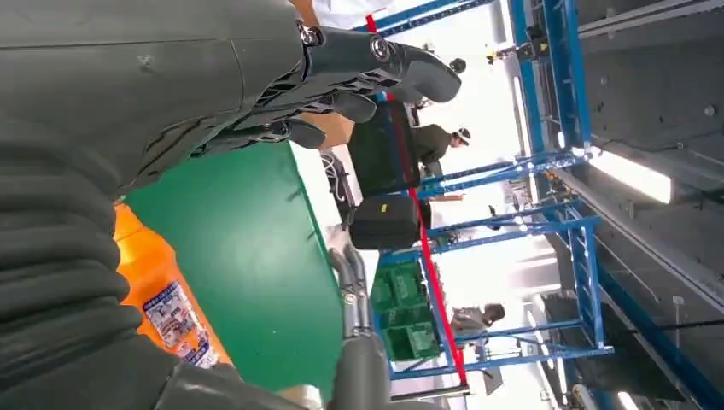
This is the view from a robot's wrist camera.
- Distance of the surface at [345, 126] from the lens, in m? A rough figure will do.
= 0.94
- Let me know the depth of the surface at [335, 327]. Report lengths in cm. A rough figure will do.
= 91
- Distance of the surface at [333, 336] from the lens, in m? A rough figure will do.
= 0.88
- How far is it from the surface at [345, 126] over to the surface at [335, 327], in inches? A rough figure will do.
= 20
